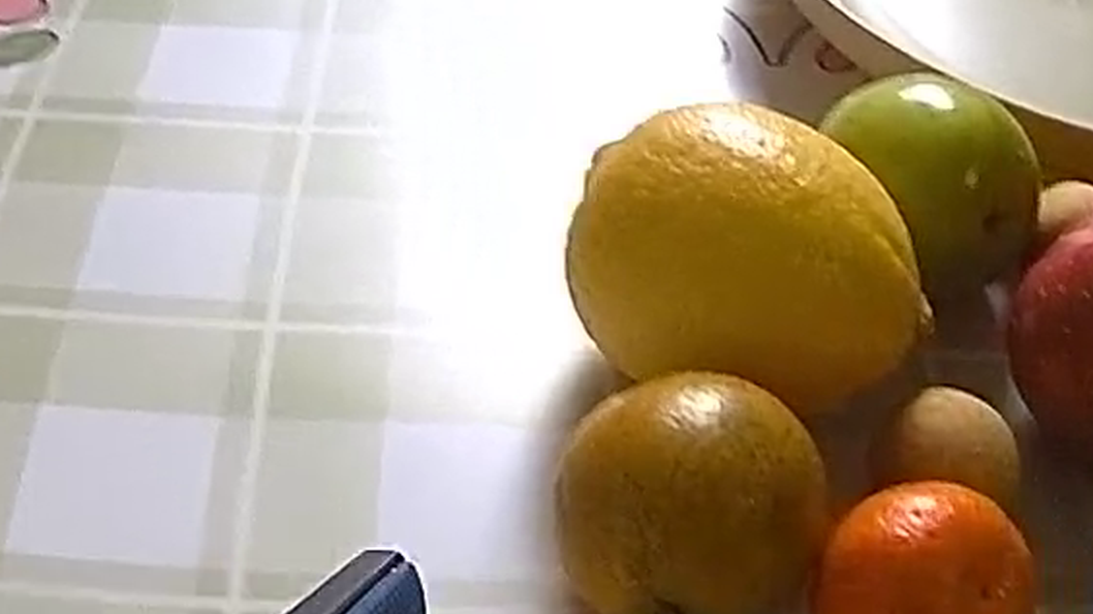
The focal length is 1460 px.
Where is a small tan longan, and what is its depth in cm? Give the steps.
Location: (946, 448)
Edge pixels: (881, 433), (1021, 455)
Apparent size = √((1021 - 881)² + (455 - 433)²) = 142 px
True size ≈ 2.5 cm
Depth = focal length × true size / apparent size = 1460 × 2.5 / 142 = 25.7 cm
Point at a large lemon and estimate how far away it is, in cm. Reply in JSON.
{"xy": [739, 254], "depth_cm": 24.2}
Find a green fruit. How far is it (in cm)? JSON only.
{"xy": [936, 173], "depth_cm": 28.1}
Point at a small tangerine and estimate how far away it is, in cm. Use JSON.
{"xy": [923, 599], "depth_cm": 21.2}
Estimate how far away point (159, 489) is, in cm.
23.6
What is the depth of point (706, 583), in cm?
20.9
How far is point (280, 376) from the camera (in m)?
0.260
